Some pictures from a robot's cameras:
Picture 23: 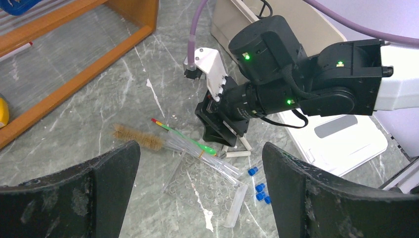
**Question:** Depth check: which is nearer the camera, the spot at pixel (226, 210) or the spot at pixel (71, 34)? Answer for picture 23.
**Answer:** spot at pixel (226, 210)

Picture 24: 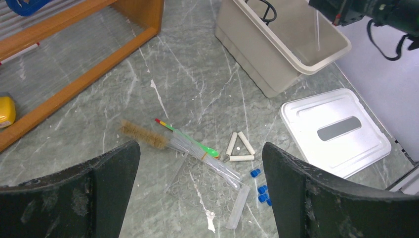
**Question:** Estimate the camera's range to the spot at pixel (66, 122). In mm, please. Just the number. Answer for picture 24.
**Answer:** 375

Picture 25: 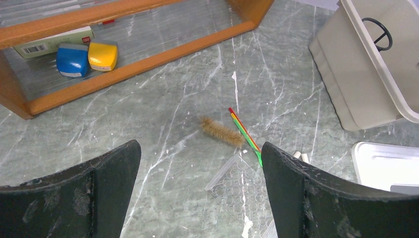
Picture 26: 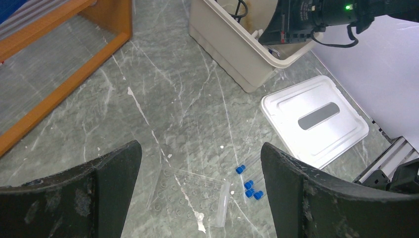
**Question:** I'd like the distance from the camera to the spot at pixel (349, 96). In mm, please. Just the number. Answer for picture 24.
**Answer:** 615

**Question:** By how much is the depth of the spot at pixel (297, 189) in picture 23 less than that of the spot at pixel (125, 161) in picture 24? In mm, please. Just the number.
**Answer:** 32

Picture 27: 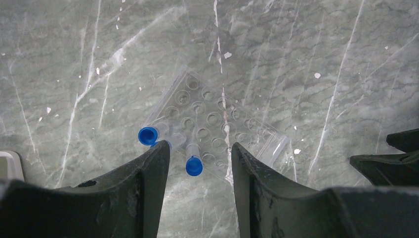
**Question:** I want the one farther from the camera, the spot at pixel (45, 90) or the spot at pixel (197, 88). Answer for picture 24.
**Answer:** spot at pixel (197, 88)

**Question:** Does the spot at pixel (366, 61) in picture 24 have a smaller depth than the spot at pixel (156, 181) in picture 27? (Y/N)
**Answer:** N

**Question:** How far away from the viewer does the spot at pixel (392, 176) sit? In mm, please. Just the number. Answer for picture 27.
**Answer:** 202

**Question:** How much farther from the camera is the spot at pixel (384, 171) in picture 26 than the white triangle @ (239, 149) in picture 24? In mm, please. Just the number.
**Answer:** 104

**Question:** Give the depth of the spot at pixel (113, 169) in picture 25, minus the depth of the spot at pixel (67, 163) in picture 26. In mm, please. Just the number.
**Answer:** -251

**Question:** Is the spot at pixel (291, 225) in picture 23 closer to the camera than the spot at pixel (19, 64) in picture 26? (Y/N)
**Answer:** Y

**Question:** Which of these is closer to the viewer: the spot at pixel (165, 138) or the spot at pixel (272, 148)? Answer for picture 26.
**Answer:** spot at pixel (272, 148)

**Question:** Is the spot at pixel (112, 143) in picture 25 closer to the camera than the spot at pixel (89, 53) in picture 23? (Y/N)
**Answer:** Y

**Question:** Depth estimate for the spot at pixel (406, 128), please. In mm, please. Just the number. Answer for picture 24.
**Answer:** 632

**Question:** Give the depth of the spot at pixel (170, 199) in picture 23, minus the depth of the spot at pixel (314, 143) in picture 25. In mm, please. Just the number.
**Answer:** -85

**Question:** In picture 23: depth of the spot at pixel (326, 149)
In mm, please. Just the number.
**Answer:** 501

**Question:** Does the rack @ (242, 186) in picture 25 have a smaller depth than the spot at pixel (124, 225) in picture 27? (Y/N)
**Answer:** N

